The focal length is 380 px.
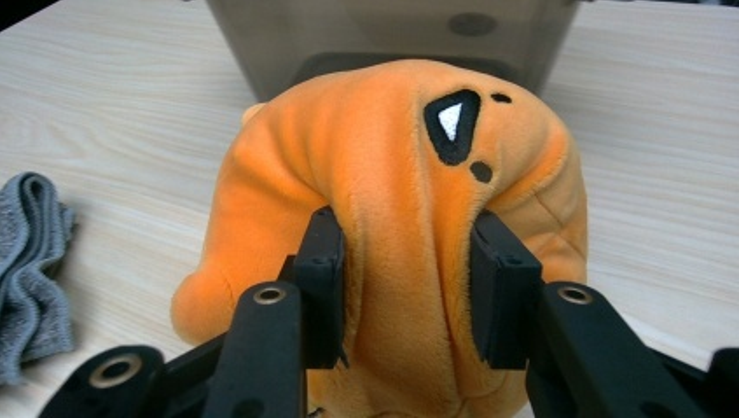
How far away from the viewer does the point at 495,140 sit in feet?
0.291

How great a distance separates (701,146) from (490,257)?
27.7 cm

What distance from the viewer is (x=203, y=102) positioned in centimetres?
33.6

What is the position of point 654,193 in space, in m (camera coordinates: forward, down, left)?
(0.236, -0.010, -0.178)

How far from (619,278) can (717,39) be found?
282mm

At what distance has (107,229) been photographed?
0.837ft

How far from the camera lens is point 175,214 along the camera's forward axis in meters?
0.259

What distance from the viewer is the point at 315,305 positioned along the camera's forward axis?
0.072 m

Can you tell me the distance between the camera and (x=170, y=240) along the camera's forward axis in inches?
9.66

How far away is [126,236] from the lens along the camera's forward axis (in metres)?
0.250

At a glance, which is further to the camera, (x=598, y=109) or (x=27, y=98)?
(x=27, y=98)

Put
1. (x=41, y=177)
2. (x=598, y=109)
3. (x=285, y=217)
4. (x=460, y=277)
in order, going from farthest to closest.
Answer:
1. (x=598, y=109)
2. (x=41, y=177)
3. (x=285, y=217)
4. (x=460, y=277)

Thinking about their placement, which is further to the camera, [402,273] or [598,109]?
[598,109]

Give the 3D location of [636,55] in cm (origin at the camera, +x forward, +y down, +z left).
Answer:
(32.7, -13.3, -23.2)

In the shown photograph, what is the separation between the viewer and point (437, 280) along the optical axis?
8.5 centimetres

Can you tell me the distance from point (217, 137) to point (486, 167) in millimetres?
268

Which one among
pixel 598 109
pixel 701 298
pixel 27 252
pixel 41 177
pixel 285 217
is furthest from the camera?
pixel 598 109

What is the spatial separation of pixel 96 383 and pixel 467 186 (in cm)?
7.5

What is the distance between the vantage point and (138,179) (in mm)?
283

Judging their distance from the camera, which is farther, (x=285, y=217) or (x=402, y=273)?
(x=285, y=217)

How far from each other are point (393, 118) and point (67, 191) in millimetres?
302

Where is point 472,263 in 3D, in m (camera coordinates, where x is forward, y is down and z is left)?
(0.083, 0.012, -0.022)

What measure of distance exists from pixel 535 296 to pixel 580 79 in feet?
1.006
